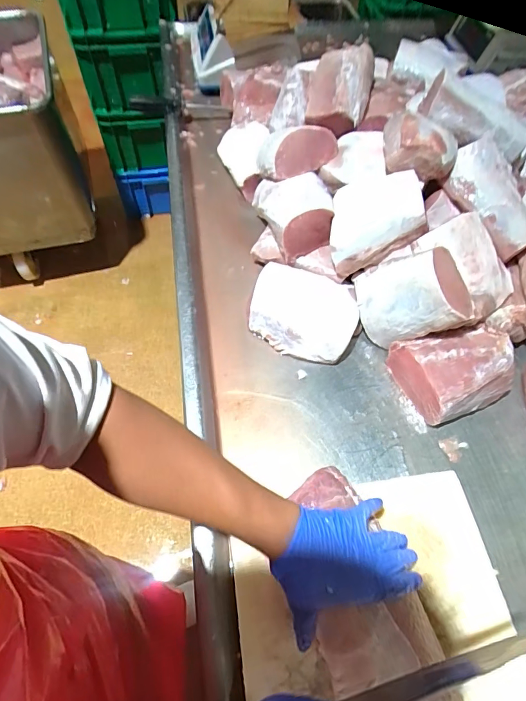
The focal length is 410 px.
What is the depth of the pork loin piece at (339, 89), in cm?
79.0
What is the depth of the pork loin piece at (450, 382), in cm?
60.7
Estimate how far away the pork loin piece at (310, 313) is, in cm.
66.3
